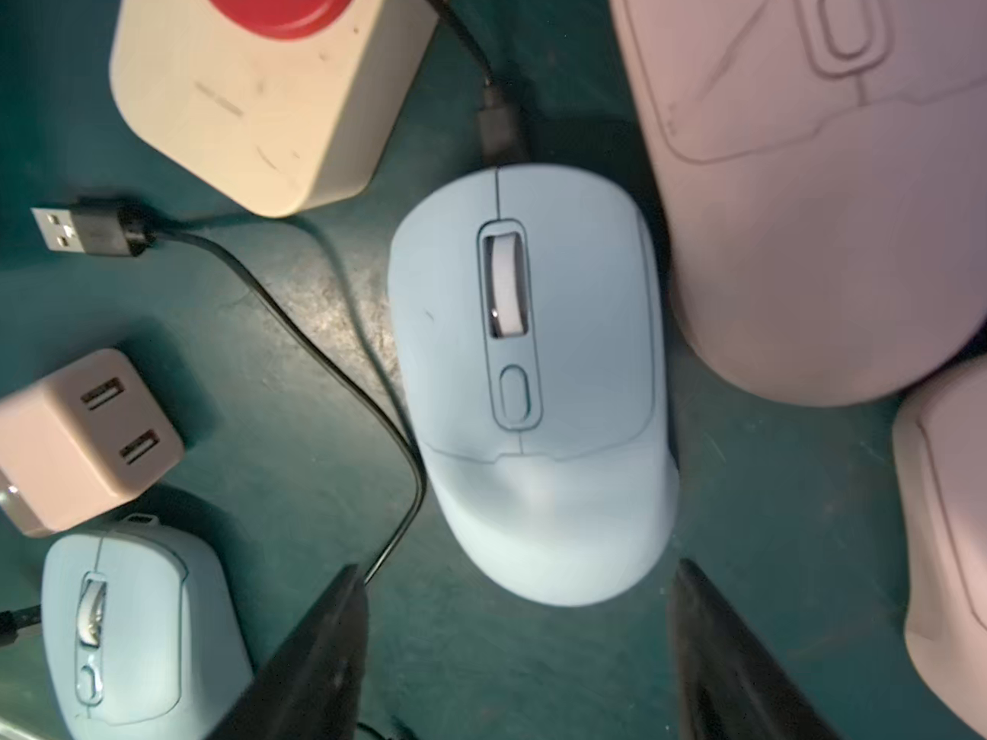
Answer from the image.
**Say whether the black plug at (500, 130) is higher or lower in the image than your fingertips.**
In the image, the black plug at (500, 130) appears higher than the fingertips.

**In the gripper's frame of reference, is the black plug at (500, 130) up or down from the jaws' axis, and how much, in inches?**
For the arm to point straight at the black plug at (500, 130), its up/down shift in the gripper's own frame is 2.8 inches up.

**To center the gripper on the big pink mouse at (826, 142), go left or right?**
To center on the big pink mouse at (826, 142), the arm must translate right.

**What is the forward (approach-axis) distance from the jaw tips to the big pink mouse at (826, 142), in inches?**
The gripper's remaining advance to be level with the big pink mouse at (826, 142) is 0.9 inches.

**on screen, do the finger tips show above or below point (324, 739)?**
In the photo, the finger tips are above point (324, 739).

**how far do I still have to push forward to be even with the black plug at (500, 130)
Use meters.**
The forward distance from the fingertips along the tool axis to the black plug at (500, 130) is 0.055 meters.

